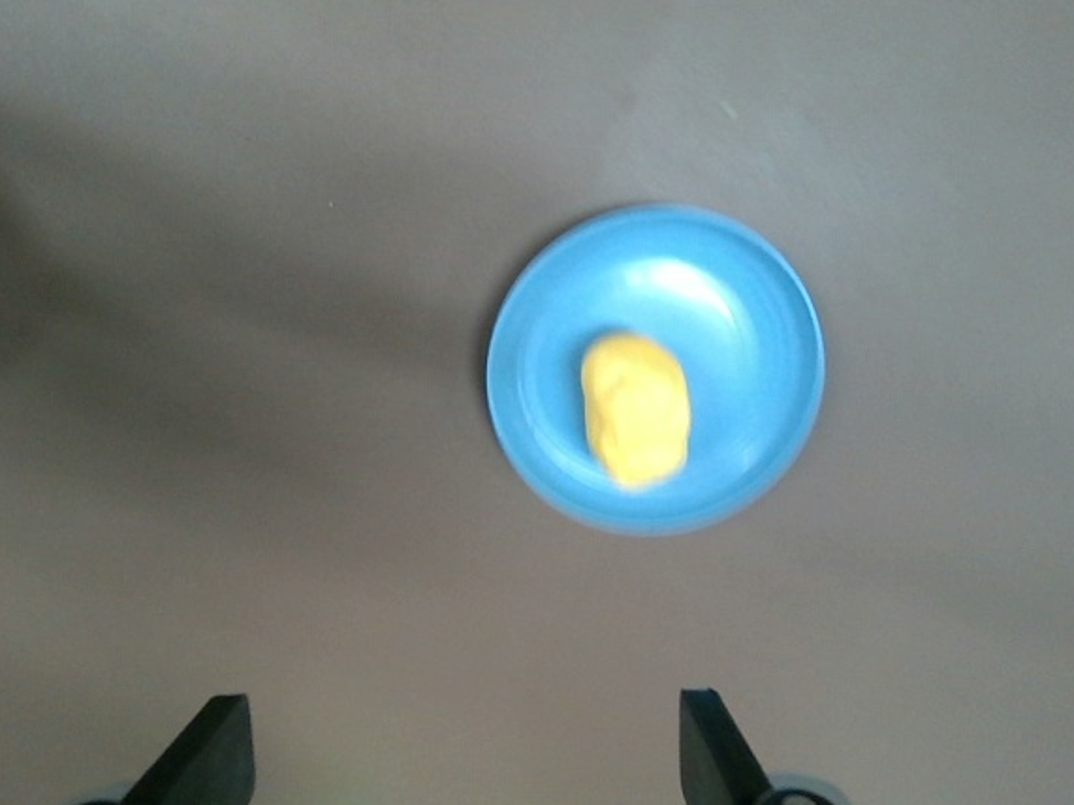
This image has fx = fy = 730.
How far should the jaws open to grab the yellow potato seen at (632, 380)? I'd estimate 5.9 centimetres.
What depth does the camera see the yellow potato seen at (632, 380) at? Close to 40.3 centimetres.
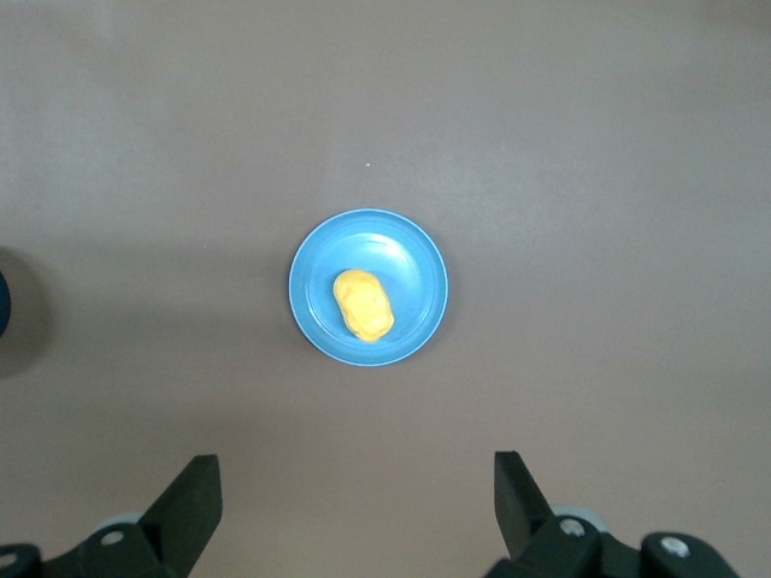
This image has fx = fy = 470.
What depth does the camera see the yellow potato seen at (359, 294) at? Close to 55.2 centimetres.
